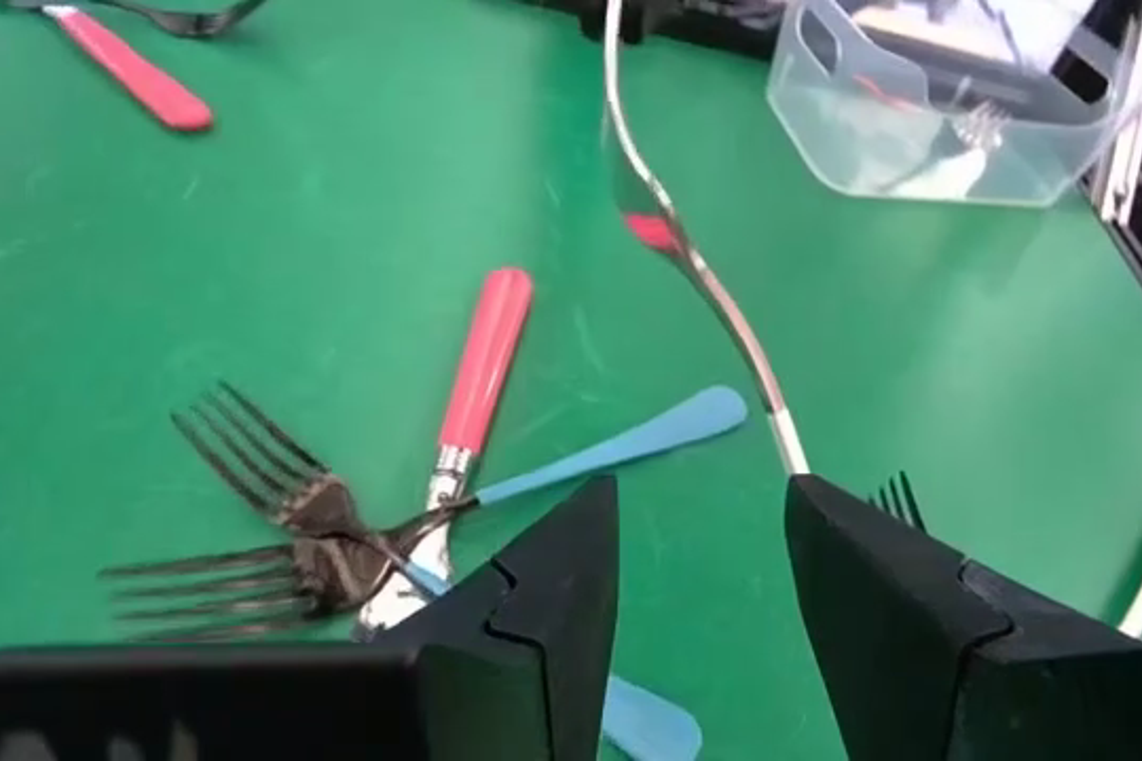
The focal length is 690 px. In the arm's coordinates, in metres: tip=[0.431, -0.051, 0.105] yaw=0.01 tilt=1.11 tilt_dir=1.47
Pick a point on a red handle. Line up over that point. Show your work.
Red handle: pixel (174, 104)
Where the gripper would land: (597, 716)
Gap right in the picture ≈ -0.210 m
Gap up in the picture ≈ 0.242 m
Picture right, in the arm's axes = (cos(yaw), sin(yaw)) = (cos(0.01), sin(0.01)) = (1.000, 0.010)
Picture up, in the arm's axes = (-sin(yaw), cos(yaw)) = (-0.010, 1.000)
Move = gap right × picture right + gap up × picture up = -0.210 × (1.000, 0.010) + 0.242 × (-0.010, 1.000) = (-0.212, 0.240) m
New position = tip + move = (0.431, -0.051) + (-0.212, 0.240) = (0.219, 0.189) m
Distance to move = √((-0.212)² + 0.240²) = 0.320 m
Lined up to begin with (within 0.02 m)? 0.320 ≥ 0.02, so no
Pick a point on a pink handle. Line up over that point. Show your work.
Pink handle: pixel (506, 292)
Where the gripper would land: (597, 716)
Gap right in the picture ≈ -0.046 m
Gap up in the picture ≈ 0.150 m
Picture right, in the arm's axes = (cos(yaw), sin(yaw)) = (cos(0.01), sin(0.01)) = (1.000, 0.010)
Picture up, in the arm's axes = (-sin(yaw), cos(yaw)) = (-0.010, 1.000)
Move = gap right × picture right + gap up × picture up = -0.046 × (1.000, 0.010) + 0.150 × (-0.010, 1.000) = (-0.048, 0.150) m
New position = tip + move = (0.431, -0.051) + (-0.048, 0.150) = (0.383, 0.099) m
Distance to move = √((-0.048)² + 0.150²) = 0.157 m
Lined up to begin with (within 0.02 m)? 0.157 ≥ 0.02, so no
